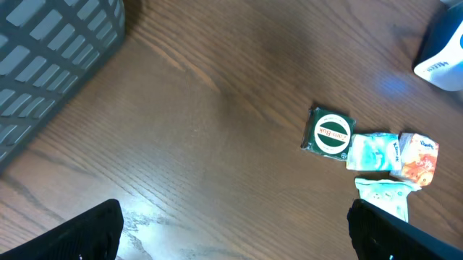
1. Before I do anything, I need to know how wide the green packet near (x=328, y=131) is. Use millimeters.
65 mm
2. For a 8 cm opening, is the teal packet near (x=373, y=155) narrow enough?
Yes
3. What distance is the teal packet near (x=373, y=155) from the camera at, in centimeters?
33.2 cm
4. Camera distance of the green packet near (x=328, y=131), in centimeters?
33.0 cm
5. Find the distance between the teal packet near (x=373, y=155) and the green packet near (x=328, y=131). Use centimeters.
7.4 cm
